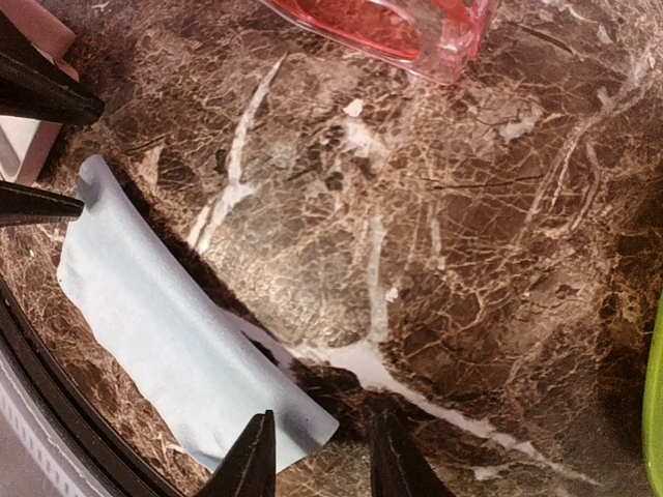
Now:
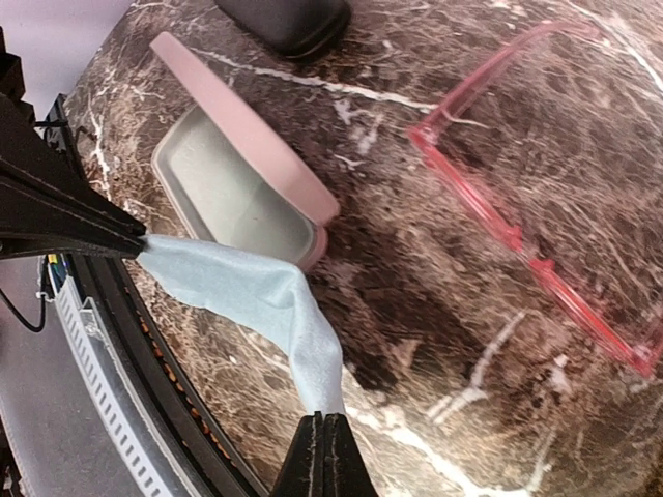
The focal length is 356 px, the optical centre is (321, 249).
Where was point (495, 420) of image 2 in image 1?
[277, 226]
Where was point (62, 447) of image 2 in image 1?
out of view
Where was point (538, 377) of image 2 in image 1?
[323, 141]
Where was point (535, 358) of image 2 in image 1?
[310, 115]
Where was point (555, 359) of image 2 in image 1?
[345, 109]
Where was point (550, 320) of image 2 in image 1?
[321, 59]
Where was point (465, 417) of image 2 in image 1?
[233, 232]
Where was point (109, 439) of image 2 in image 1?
out of view
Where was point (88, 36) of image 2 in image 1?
out of view
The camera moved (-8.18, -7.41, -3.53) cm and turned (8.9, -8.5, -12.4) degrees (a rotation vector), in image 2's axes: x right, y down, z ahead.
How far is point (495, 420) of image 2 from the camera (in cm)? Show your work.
In image 1: (277, 226)
Lens distortion: too large to triangulate
Estimated depth: about 14.4 cm
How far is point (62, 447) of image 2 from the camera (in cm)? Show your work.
In image 1: out of view, so can't triangulate
Estimated depth: about 29.0 cm
